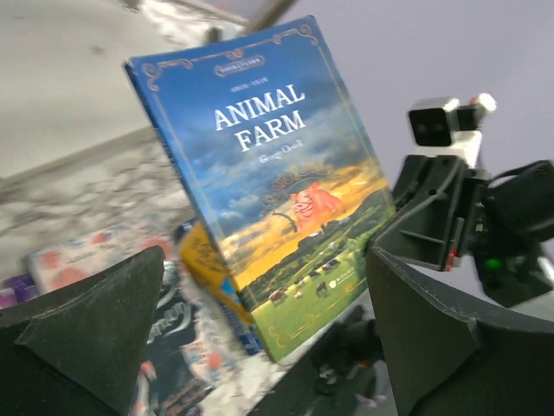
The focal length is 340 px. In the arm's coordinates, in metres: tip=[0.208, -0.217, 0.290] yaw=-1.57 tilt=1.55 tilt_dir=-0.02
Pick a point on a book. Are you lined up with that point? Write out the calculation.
Book: pixel (256, 121)
Spot straight below the gripper: (89, 357)
Gap right in the image ≈ 0.003 m
Gap up in the image ≈ 0.115 m
Image right, in the arm's axes = (cos(yaw), sin(yaw)) = (cos(-1.57), sin(-1.57)) = (0.001, -1.000)
Image up, in the arm's axes = (-sin(yaw), cos(yaw)) = (1.000, 0.001)
Move = gap right × image right + gap up × image up = 0.003 × (0.001, -1.000) + 0.115 × (1.000, 0.001) = (0.115, -0.003) m
Goal = tip + move = (0.208, -0.217) + (0.115, -0.003) = (0.323, -0.220) m
Length of the move = √(0.115² + (-0.003)²) = 0.115 m
Lined up (within 0.02 m)? 0.115 ≥ 0.02, so no
